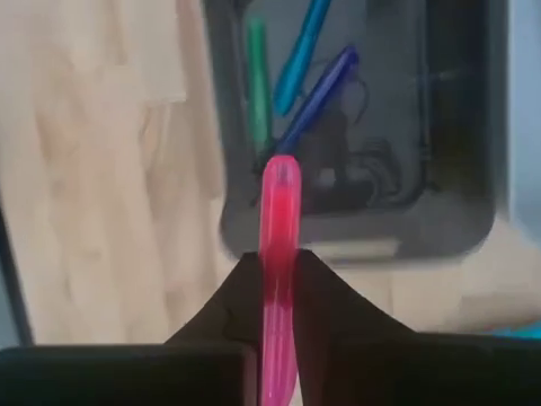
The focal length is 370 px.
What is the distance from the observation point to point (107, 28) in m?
0.268

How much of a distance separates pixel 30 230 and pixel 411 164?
0.323 meters

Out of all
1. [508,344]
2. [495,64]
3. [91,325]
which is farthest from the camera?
[91,325]

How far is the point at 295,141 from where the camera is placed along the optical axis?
0.266 m

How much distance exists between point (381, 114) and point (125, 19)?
0.200m

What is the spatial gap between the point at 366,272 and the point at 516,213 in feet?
0.343

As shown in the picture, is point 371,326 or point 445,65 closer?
point 371,326

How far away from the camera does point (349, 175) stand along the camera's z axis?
10.49 inches

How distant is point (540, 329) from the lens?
0.261m

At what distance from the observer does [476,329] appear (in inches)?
10.89

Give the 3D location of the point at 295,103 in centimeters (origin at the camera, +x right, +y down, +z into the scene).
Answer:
(1.7, -7.0, 25.9)

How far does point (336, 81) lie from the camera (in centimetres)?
25.4

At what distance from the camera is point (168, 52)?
266mm

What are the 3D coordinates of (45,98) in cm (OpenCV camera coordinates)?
(-18.6, -8.6, 28.5)

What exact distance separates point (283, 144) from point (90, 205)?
0.563ft

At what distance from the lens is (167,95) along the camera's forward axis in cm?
27.2

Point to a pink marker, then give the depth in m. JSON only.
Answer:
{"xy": [281, 214], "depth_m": 0.103}

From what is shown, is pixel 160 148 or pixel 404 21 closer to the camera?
pixel 404 21
